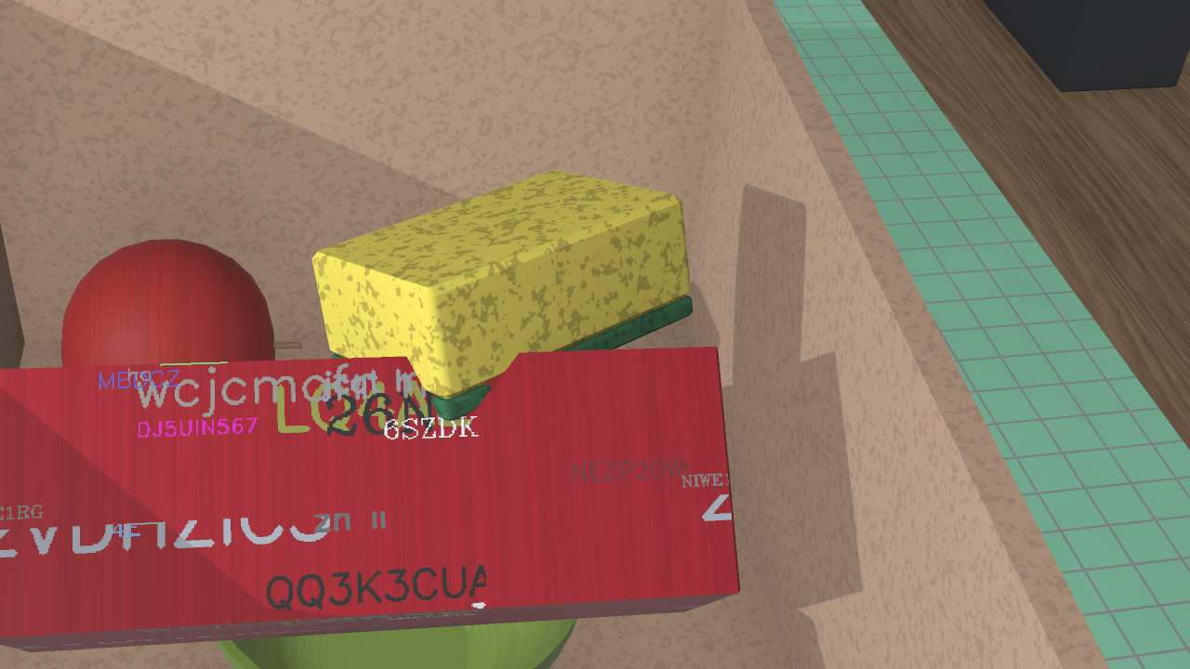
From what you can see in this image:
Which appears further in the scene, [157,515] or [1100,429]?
[1100,429]

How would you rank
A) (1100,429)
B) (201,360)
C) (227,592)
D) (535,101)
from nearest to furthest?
(227,592) < (201,360) < (535,101) < (1100,429)

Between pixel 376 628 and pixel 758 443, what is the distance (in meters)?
0.169

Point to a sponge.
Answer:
[508,281]

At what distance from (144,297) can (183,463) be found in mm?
150

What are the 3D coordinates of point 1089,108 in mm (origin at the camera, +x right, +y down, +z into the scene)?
(676, -310, 2087)

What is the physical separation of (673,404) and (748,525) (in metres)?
0.161

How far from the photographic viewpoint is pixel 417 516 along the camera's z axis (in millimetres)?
410

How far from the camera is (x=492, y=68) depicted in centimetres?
58.4

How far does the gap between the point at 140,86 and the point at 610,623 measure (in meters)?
0.263

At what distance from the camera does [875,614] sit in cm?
44.1

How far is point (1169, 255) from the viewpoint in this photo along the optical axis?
1825 millimetres

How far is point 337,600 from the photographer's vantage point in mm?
401

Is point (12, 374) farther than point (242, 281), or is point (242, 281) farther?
point (242, 281)

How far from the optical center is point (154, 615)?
393 mm

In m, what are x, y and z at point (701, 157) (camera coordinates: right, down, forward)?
(0.044, -0.073, 0.624)

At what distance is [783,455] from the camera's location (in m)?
0.528

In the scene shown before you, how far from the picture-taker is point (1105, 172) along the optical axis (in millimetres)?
1960
